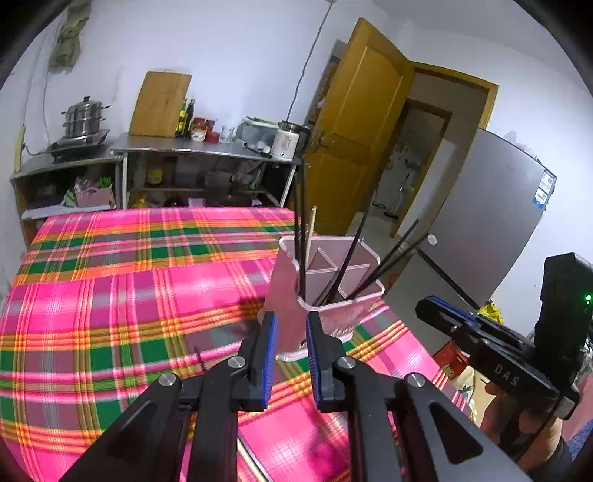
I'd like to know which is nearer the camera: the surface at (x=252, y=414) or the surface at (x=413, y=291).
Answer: surface at (x=252, y=414)
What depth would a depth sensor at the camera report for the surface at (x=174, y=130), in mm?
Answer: 1127
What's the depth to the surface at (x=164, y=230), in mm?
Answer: 444
